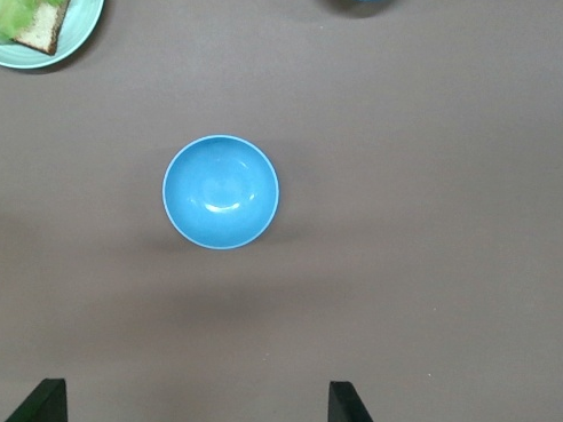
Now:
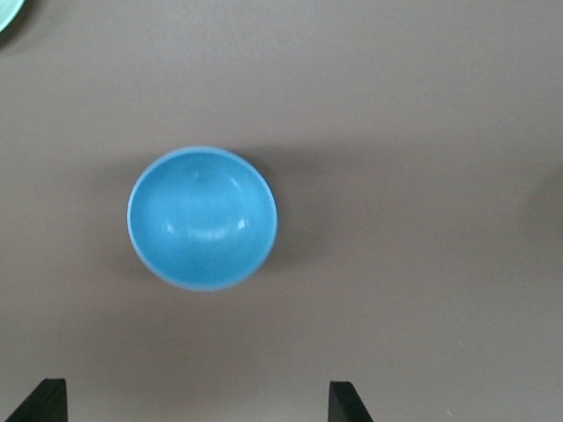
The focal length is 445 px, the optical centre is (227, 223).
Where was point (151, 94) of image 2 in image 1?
[182, 99]
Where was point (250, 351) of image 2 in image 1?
[257, 314]
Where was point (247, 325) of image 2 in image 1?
[255, 290]
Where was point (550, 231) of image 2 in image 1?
[500, 210]
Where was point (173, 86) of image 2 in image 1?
[199, 93]
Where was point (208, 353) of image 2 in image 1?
[222, 316]
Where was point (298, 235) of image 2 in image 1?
[296, 212]
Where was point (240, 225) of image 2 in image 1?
[250, 201]
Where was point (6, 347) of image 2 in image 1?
[54, 308]
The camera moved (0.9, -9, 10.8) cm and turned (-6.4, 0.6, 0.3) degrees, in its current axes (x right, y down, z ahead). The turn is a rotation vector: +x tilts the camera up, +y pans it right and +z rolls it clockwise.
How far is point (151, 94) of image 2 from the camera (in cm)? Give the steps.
In image 1: (182, 99)
Lens distortion: small
Corrected for the turn = (182, 99) rotated by (6.4, -0.6, -0.3) degrees = (175, 44)
Parallax in y = 44 - 94 = -50 px
Pixels from centre = 44 - 223 = -179 px
Depth = (focal length * move down - pixels from centre * move ahead) / parallax = (445 * (-9) - (-179) * 10.8) / (-50) = (-4005 - (-1933.2)) / (-50) = -2071.8 / (-50) = 41.4 cm
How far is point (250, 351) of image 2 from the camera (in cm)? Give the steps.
In image 1: (257, 314)
Lens distortion: small
Corrected for the turn = (257, 314) rotated by (6.4, -0.6, -0.3) degrees = (252, 263)
Parallax in y = 263 - 351 = -88 px
Pixels from centre = 263 - 223 = 40 px
Depth = (focal length * move down - pixels from centre * move ahead) / parallax = (445 * (-9) - 40 * 10.8) / (-88) = (-4005 - 432) / (-88) = -4437 / (-88) = 50.4 cm
